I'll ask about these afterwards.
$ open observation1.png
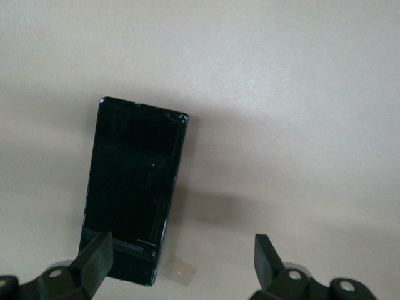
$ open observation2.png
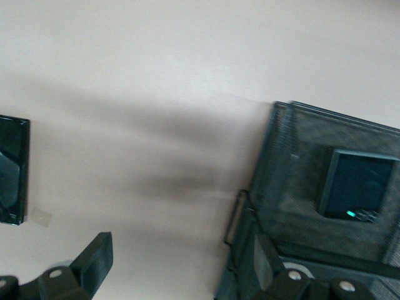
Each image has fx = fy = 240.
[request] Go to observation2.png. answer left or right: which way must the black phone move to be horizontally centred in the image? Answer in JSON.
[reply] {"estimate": "left"}
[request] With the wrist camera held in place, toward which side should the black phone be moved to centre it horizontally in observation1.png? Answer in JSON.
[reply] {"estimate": "right"}
